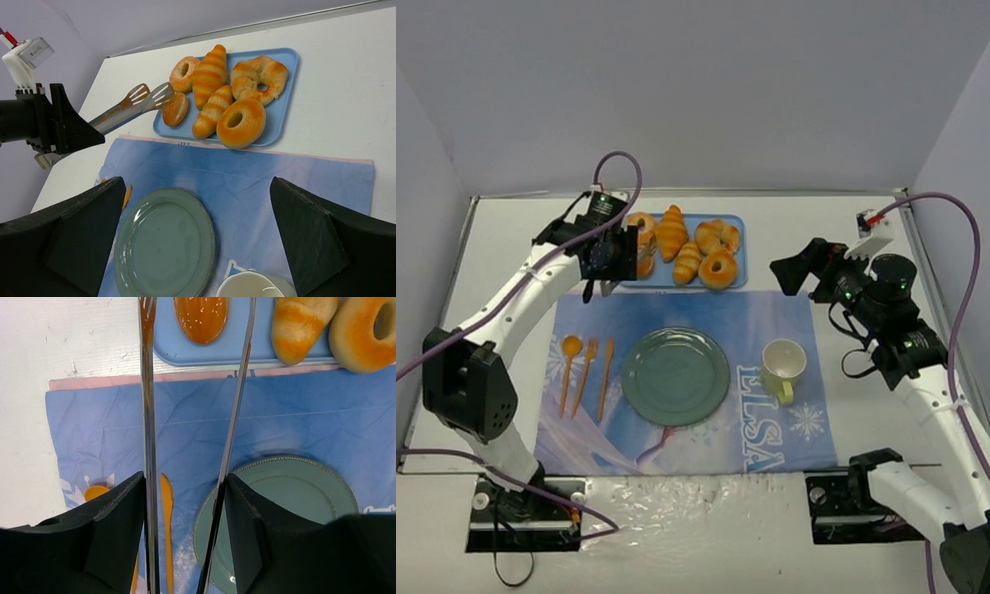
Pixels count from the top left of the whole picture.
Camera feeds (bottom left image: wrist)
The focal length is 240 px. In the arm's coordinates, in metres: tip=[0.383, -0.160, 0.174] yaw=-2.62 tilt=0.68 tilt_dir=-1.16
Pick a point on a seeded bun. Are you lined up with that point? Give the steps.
Seeded bun: pixel (200, 315)
Spot straight below the gripper: (180, 437)
Gap right in the image ≈ 0.018 m
Gap up in the image ≈ 0.123 m
Image right, in the arm's axes = (cos(yaw), sin(yaw)) = (cos(-2.62), sin(-2.62)) = (-0.867, -0.498)
Image up, in the arm's axes = (-sin(yaw), cos(yaw)) = (0.498, -0.867)
Move = gap right × image right + gap up × image up = 0.018 × (-0.867, -0.498) + 0.123 × (0.498, -0.867) = (0.046, -0.116) m
Target = tip + move = (0.383, -0.160) + (0.046, -0.116) = (0.429, -0.276) m
Distance to move = √(0.046² + (-0.116)²) = 0.125 m
Lined up (within 0.02 m)? 0.125 ≥ 0.02, so no
